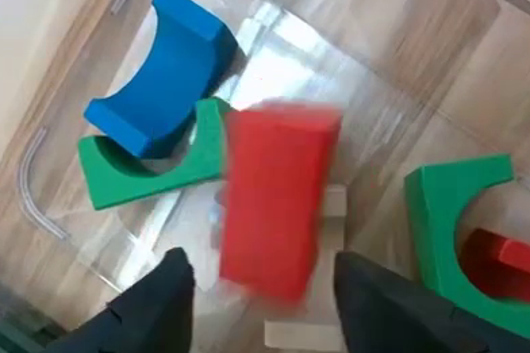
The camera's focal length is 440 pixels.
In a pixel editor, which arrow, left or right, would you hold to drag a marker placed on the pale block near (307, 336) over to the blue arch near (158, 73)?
left
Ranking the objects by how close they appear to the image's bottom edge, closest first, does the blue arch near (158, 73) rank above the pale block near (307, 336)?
no
